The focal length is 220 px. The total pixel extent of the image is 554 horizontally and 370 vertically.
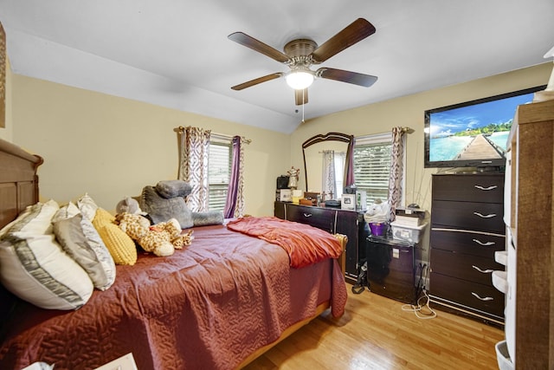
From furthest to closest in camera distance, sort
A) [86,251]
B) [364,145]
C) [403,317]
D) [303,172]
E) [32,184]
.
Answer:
[303,172]
[364,145]
[403,317]
[32,184]
[86,251]

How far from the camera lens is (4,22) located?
168 centimetres

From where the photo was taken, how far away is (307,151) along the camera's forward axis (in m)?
4.25

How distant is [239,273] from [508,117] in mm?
2967

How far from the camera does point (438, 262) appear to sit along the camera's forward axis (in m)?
2.39

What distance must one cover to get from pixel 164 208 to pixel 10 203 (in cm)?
131

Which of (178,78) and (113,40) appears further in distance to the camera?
(178,78)

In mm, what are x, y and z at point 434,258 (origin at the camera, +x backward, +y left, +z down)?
(-2420, -1702, 797)

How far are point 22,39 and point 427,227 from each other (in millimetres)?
4531

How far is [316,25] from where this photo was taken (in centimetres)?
169

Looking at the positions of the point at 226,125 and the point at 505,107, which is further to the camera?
the point at 226,125

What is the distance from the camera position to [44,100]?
2.18 metres

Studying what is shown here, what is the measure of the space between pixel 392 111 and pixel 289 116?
67.5 inches

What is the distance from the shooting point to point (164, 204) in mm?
2564

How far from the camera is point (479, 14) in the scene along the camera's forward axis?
157 cm

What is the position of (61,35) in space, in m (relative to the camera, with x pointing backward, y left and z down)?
(-1.83, 1.76, -1.23)

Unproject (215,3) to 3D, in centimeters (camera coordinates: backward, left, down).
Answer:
(-150, 41, -122)

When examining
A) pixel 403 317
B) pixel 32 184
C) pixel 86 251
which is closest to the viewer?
pixel 86 251

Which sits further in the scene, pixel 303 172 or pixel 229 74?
pixel 303 172

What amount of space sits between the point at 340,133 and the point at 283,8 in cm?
248

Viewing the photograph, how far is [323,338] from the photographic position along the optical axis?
1913 millimetres

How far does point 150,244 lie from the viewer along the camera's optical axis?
1.67 metres

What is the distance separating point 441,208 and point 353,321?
149cm
